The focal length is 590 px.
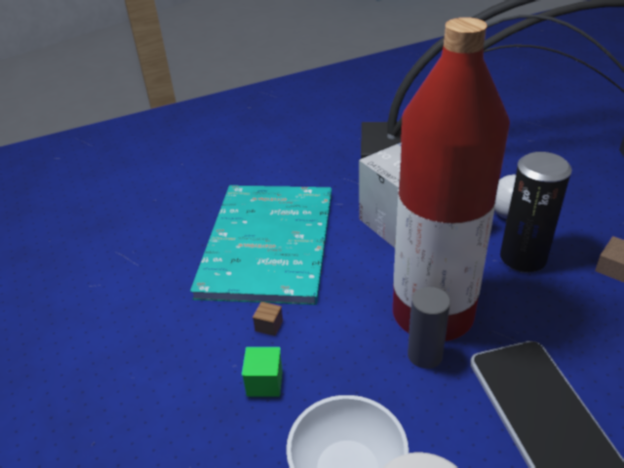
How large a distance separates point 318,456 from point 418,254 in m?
0.200

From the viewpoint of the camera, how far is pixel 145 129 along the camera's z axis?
0.991m

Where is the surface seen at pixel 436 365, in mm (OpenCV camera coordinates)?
(122, 129, 581)

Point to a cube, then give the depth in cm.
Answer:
[262,371], 54.9 cm

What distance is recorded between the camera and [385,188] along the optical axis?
0.690 metres

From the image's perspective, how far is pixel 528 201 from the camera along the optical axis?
2.025 feet

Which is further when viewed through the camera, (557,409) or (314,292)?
(314,292)

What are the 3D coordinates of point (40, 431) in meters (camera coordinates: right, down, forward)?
(-0.252, 0.183, 0.549)

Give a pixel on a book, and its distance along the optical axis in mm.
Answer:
(266,247), 716 mm

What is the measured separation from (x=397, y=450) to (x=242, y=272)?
0.917 ft

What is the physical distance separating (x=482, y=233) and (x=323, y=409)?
210 mm

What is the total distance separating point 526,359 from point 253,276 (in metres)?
0.302

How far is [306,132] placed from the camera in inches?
37.66

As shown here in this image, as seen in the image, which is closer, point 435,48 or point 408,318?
point 408,318

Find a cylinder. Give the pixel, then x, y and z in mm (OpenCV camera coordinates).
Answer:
(428,327), at (107, 86, 543)

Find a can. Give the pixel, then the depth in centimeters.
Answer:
(534, 211), 62.0 centimeters

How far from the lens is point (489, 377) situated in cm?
56.0

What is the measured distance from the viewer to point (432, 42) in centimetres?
121.8

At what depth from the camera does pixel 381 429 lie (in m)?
0.511

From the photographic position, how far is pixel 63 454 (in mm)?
529

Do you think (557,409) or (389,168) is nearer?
(557,409)
